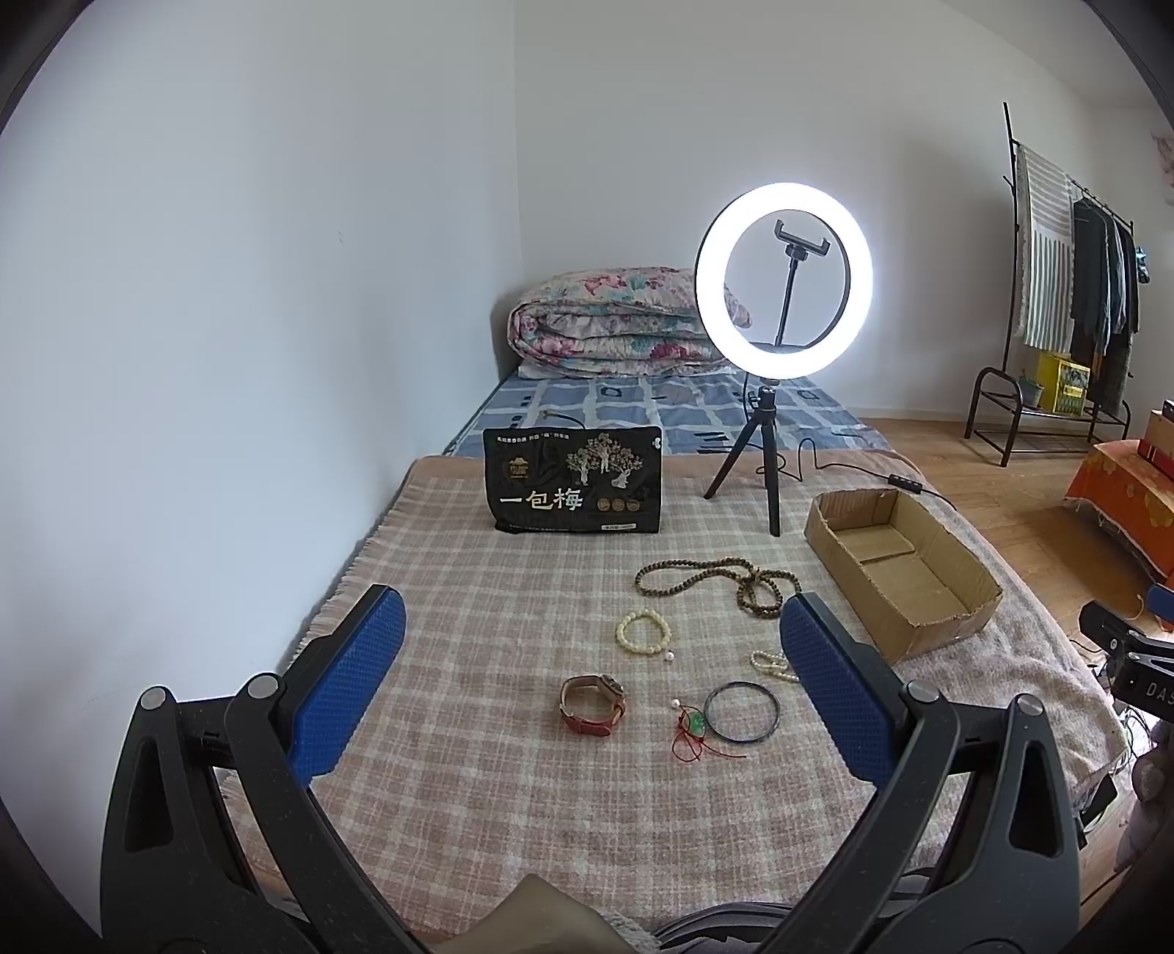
Query: Which is nearest the camera out of the red-strap watch and the black snack bag?
Result: Of the red-strap watch and the black snack bag, the shallower in depth is the red-strap watch.
Query: If you measured straight from the folded quilt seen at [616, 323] to the red-strap watch seen at [592, 707] with a ruler, what would you get in millimeters?
Result: The segment joining the folded quilt and the red-strap watch has a length of 1167mm.
Query: teleop here, will the black snack bag fit between the pads at 90mm open?
Result: nope
Query: Which has more distance from the camera: the checked blanket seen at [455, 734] or the tripod?
Result: Between the tripod and the checked blanket, the more distant from the lens is the tripod.
Query: So how long's the black snack bag in millimeters?
Result: Along its longest axis, the black snack bag measures 238mm.
